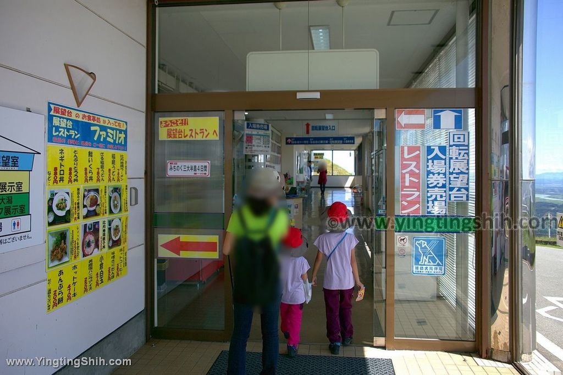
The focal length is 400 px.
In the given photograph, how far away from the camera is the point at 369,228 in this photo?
4.19 m

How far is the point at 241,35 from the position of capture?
14.6ft

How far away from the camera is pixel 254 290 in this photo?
547mm

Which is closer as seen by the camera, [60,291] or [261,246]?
[261,246]

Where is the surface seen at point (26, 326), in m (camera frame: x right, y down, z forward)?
(-1.59, 0.87, 2.50)

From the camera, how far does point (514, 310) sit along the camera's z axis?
357 cm

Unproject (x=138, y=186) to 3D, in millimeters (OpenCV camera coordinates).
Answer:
(-1392, -5, 3883)

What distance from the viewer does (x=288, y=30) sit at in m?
4.29

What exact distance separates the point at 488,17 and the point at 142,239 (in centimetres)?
392

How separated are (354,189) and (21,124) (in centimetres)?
2441

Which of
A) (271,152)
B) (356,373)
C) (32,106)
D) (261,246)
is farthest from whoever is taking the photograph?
(271,152)

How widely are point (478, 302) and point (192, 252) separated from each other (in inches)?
112

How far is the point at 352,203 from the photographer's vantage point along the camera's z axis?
1811 centimetres

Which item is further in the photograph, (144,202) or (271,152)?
(271,152)

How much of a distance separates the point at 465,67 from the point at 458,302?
7.66 feet

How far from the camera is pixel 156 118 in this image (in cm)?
413

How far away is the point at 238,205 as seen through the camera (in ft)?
2.02

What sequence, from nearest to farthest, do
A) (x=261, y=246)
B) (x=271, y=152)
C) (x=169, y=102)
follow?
(x=261, y=246), (x=169, y=102), (x=271, y=152)

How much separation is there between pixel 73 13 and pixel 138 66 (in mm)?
985

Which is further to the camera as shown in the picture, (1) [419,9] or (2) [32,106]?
(1) [419,9]

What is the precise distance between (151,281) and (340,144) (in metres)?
10.1

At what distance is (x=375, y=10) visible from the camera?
415cm

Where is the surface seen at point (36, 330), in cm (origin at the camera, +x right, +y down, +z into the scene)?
(-158, 92, 258)
